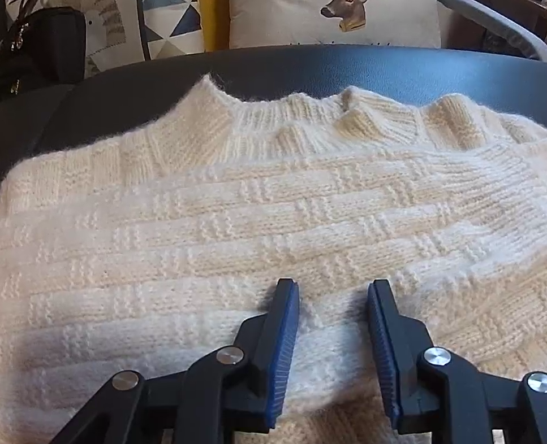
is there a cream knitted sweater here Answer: Yes.
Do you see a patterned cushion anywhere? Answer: Yes.
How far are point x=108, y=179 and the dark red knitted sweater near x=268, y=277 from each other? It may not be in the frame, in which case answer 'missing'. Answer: missing
